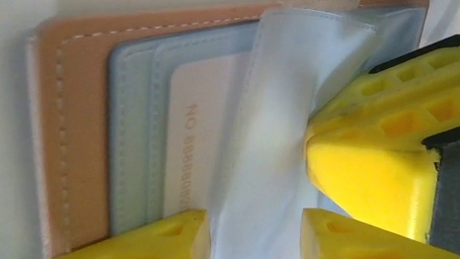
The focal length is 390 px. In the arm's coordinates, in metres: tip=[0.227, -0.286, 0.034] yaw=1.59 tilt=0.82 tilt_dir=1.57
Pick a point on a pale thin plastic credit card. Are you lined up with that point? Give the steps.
Pale thin plastic credit card: at (191, 144)
Where the gripper would land, going straight down: (215, 200)
Error right in the image ≈ -0.006 m
Error up in the image ≈ 0.021 m
Image right, in the arm's axes = (cos(yaw), sin(yaw)) = (cos(1.59), sin(1.59)) = (-0.019, 1.000)
Image up, in the arm's axes = (-sin(yaw), cos(yaw)) = (-1.000, -0.019)
Move = error right × image right + error up × image up = -0.006 × (-0.019, 1.000) + 0.021 × (-1.000, -0.019) = (-0.021, -0.006) m
Target = tip + move = (0.227, -0.286) + (-0.021, -0.006) = (0.206, -0.292) m
Length of the move = √((-0.021)² + (-0.006)²) = 0.022 m
Lined up (within 0.02 m)? 0.022 ≥ 0.02, so no
